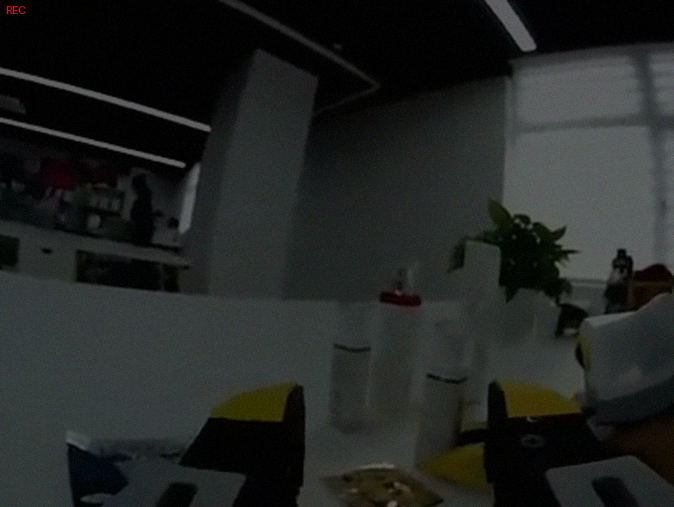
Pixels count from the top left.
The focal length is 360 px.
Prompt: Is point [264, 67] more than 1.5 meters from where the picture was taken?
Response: yes

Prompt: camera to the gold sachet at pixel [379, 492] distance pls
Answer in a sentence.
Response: Measured from the camera, the gold sachet at pixel [379, 492] is 0.20 meters away.

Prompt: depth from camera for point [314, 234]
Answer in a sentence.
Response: Relative to the camera, point [314, 234] sits at a depth of 3.91 meters.

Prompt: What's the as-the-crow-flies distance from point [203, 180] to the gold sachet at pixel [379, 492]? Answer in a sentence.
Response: The estimated distance from the gold sachet at pixel [379, 492] to point [203, 180] is 3.32 meters.

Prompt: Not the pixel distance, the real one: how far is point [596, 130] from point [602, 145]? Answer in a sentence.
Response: Measured in 3D, the distance from point [596, 130] to point [602, 145] is 0.13 meters.

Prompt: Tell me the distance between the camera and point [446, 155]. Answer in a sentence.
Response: The image puts point [446, 155] at a depth of 2.82 meters.

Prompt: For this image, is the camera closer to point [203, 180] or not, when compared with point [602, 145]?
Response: no

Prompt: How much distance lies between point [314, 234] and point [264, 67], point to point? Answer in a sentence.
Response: The actual distance between point [314, 234] and point [264, 67] is close to 1.83 meters.

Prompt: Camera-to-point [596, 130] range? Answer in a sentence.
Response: The camera sees point [596, 130] at a depth of 1.92 meters.

